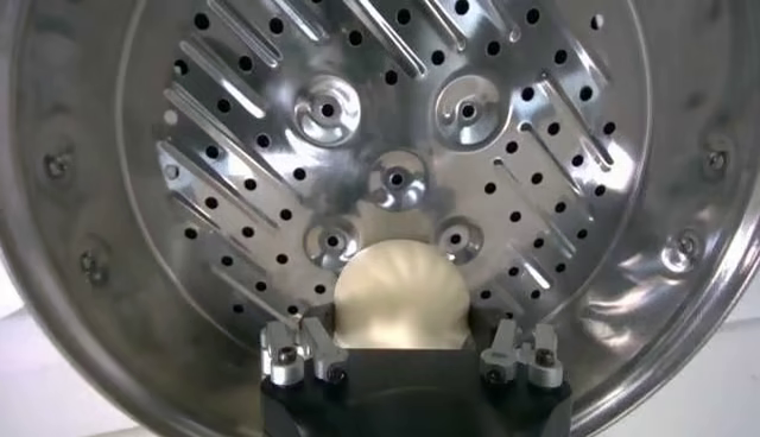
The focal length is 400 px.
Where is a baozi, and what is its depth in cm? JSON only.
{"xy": [400, 296], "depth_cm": 23.5}
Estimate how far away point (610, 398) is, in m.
0.19
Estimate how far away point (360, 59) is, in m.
0.19
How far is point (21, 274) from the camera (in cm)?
14.3
